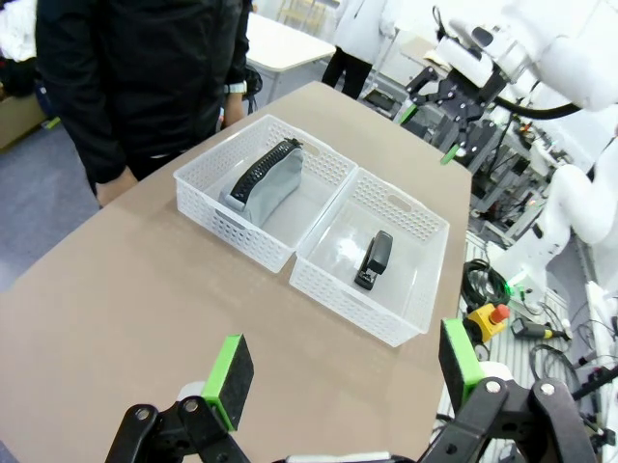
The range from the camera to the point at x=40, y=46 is 0.34 m.
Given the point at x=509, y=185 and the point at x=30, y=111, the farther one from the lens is the point at x=509, y=185.
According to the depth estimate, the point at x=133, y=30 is 0.42 m from the camera.
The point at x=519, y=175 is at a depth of 2.13 m.
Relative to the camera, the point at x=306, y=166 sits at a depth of 0.71 m.
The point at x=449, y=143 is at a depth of 2.32 m.
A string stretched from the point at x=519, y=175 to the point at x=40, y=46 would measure 2.59 m.
